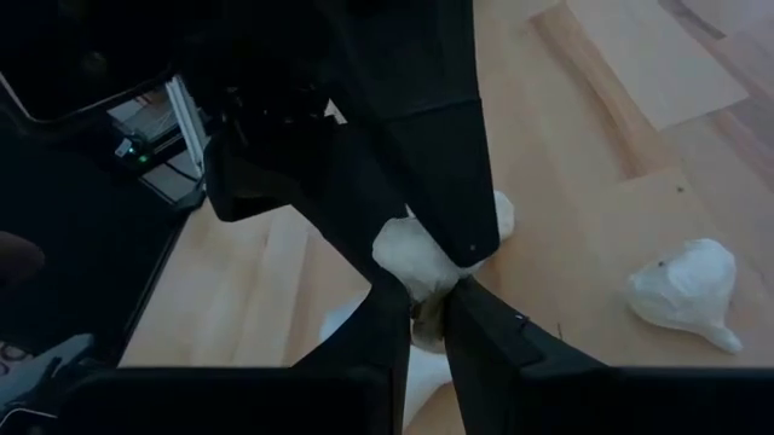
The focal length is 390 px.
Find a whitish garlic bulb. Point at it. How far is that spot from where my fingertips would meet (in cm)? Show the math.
Where the fingertips would meet: pixel (428, 286), depth: about 10.9 cm
Whitish garlic bulb: pixel (679, 291), depth: about 13.3 cm
Ahead = object depth - fingertip depth = 13.3 - 10.9 = 2.4 cm
Right of the fingertips: about 8.9 cm
Down from the fingertips: about 0.6 cm
Total distance = sqrt(ahead^2 + right^2 + down^2) = sqrt(2.4^2 + 8.9^2 + 0.6^2) = 9.2 cm
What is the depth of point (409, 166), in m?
0.085
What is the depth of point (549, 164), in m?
0.223
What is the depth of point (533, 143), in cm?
24.1
